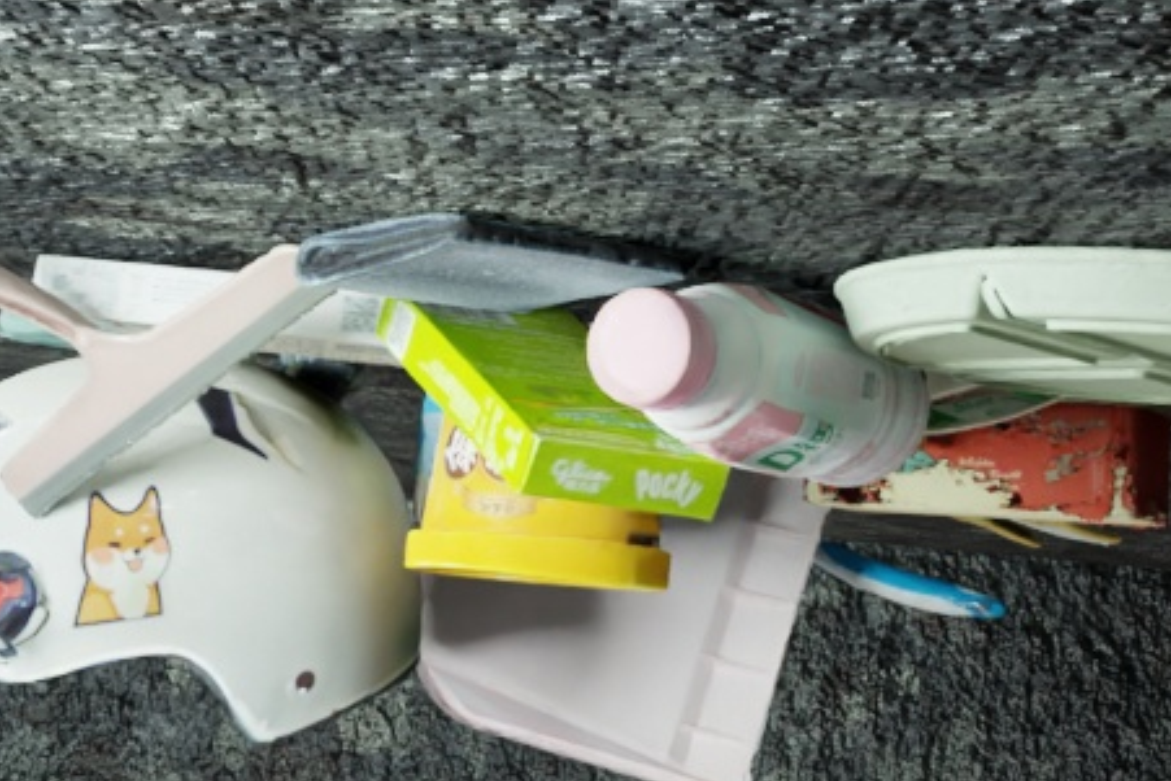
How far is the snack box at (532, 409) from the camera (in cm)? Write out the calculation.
Edges: (385, 300), (714, 514)
True size ≈ 15.2 cm
Apparent size = √((714 − 385)² + (514 − 300)²) = 392 px
Focal length ≈ 2380 px
Depth = focal length × true size ÷ apparent size = 2380 × 15.2 ÷ 392 = 92.3 cm
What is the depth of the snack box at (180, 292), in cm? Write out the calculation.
Edges: (0, 326), (394, 357)
True size ≈ 17.0 cm
Apparent size = √((394 − 0)² + (357 − 326)²) = 395 px
Depth = focal length × true size ÷ apparent size = 2380 × 17.0 ÷ 395 = 102.4 cm
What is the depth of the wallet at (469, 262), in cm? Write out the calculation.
Edges: (330, 233), (675, 285)
True size ≈ 12.3 cm
Apparent size = √((675 − 330)² + (285 − 233)²) = 349 px
Depth = focal length × true size ÷ apparent size = 2380 × 12.3 ÷ 349 = 83.9 cm
